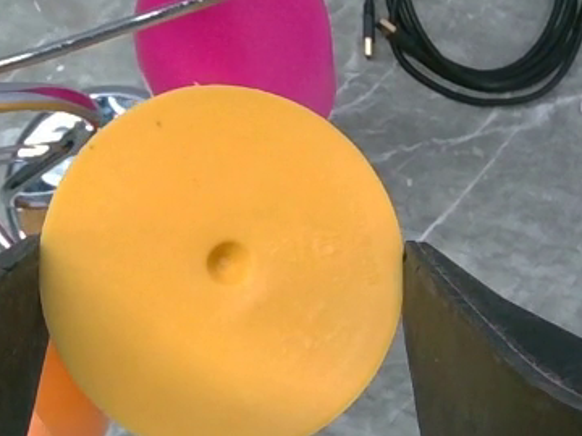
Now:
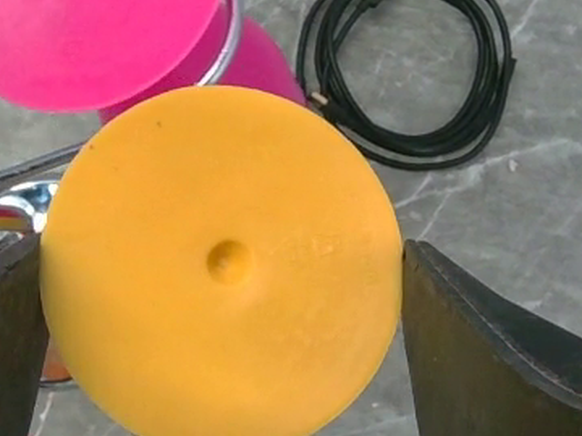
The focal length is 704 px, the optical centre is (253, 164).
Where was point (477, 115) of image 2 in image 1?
[550, 53]
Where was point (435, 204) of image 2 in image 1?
[499, 141]
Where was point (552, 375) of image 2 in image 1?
on the gripper
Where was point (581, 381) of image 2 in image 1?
on the gripper
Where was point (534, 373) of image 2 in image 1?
on the gripper
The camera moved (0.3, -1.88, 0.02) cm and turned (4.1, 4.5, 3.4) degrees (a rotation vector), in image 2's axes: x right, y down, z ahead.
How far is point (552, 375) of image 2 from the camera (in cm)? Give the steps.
In image 1: it moves with the camera, so can't triangulate
Estimated depth ≈ 7.8 cm
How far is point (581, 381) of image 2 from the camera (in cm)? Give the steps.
In image 1: it moves with the camera, so can't triangulate
Estimated depth ≈ 7.5 cm
